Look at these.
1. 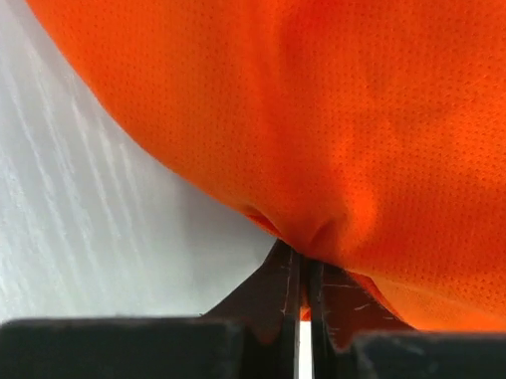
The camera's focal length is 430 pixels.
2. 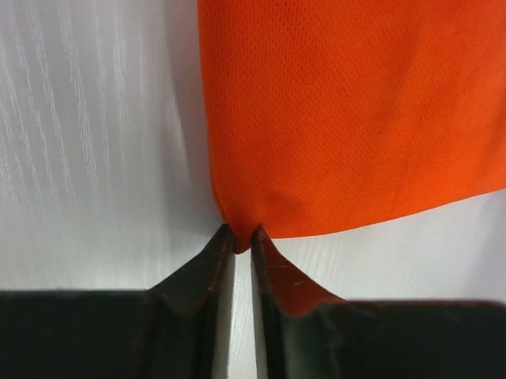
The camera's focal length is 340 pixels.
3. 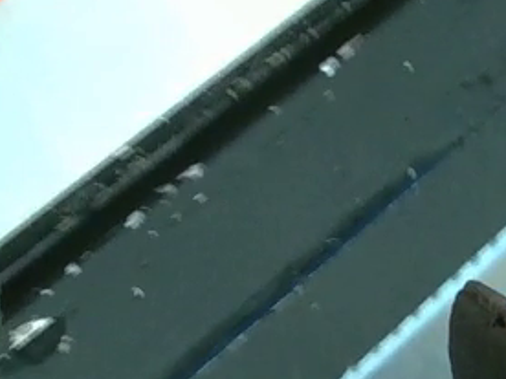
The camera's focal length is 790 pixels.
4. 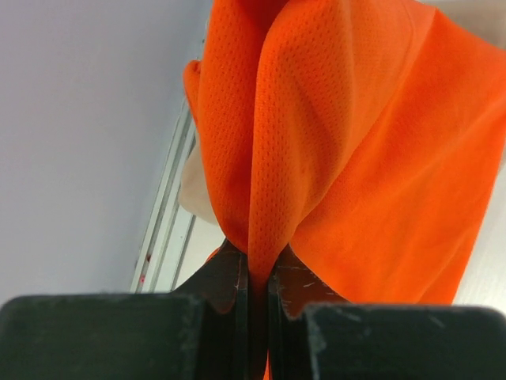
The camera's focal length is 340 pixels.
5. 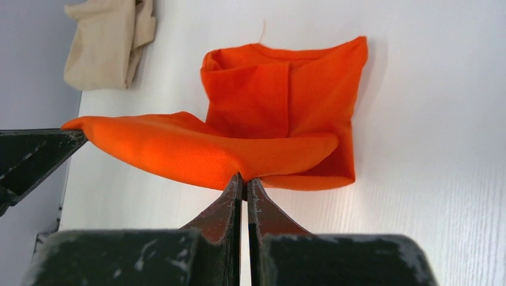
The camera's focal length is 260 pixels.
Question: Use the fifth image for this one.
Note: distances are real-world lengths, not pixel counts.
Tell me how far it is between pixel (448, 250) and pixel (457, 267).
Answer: 1.5 centimeters

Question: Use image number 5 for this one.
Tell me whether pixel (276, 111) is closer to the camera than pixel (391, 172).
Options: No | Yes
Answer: No

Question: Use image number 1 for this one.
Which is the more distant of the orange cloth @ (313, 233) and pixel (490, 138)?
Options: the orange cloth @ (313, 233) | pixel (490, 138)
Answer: the orange cloth @ (313, 233)

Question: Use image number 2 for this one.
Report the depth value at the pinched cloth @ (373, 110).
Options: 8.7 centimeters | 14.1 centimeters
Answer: 14.1 centimeters

